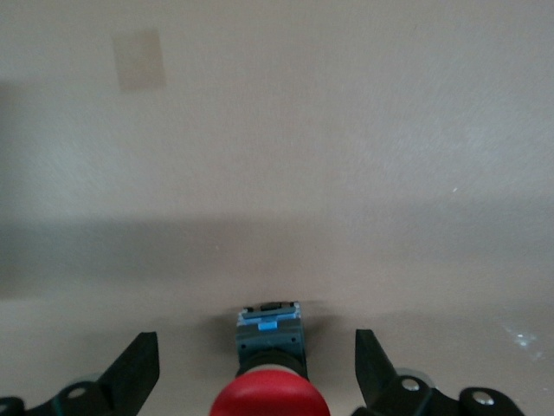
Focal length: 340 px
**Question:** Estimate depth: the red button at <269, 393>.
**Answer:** Around 4.2 inches.

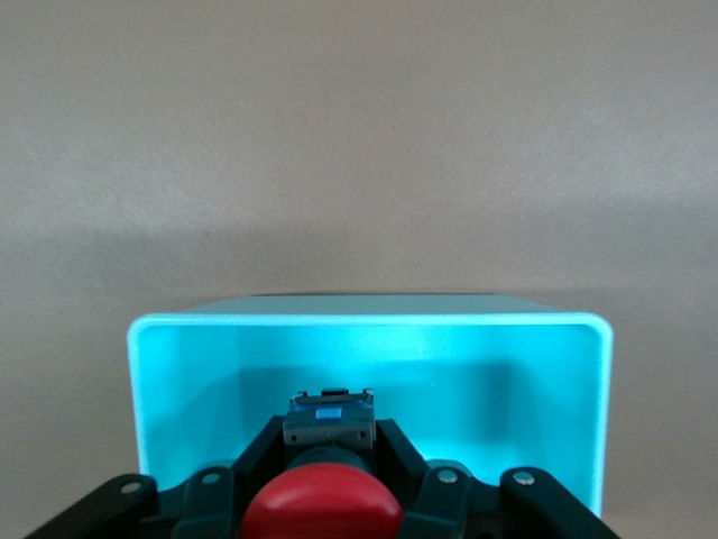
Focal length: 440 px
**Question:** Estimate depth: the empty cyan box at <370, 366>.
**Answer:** Around 7.8 inches.

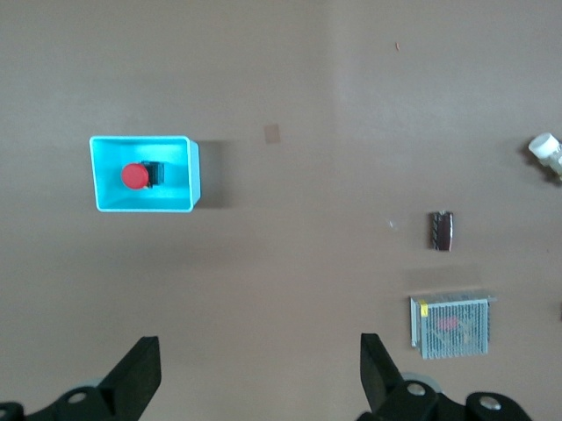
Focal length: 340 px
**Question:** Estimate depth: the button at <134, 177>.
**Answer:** Around 18.9 inches.

